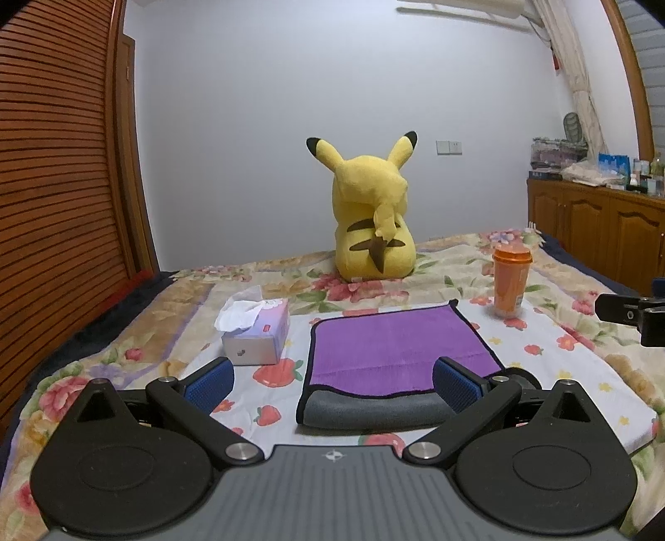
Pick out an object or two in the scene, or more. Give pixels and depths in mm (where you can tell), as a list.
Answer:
- orange lidded cup [511, 281]: 528 mm
- cabinet [603, 227]
- purple towel [391, 346]: 514 mm
- tissue box [258, 333]: 485 mm
- yellow plush toy [372, 225]: 847 mm
- grey underside [374, 410]: 344 mm

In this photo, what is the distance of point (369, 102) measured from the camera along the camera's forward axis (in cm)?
161.7

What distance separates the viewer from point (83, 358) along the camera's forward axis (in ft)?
1.510

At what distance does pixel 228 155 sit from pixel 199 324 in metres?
1.398

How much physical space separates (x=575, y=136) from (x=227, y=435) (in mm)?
2483

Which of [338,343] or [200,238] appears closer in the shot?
[338,343]

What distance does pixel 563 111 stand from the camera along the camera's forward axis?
5.059 feet

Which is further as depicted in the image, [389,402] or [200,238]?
[200,238]

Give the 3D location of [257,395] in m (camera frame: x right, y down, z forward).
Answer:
(-0.115, 0.155, 0.420)

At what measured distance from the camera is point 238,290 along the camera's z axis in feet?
2.977

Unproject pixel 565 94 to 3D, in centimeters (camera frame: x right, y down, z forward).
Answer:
(165.4, -140.4, 143.3)

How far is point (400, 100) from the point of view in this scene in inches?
63.44

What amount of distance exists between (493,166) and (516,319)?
5.351 feet

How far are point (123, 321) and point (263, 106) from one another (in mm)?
1521

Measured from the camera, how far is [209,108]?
1.577m

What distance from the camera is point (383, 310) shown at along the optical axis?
65.8cm

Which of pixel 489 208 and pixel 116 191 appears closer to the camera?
pixel 116 191

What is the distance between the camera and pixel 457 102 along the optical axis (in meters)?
1.607
